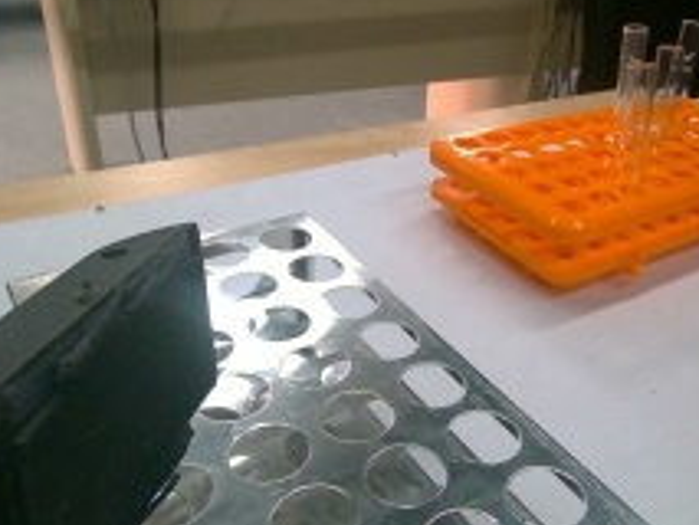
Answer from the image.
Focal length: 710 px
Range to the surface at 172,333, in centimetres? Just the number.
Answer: 8.6
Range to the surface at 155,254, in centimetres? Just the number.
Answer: 8.5
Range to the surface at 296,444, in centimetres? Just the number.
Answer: 18.0
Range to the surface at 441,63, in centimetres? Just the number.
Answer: 185.1
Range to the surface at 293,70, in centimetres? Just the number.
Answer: 170.7
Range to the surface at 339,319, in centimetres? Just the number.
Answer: 22.5
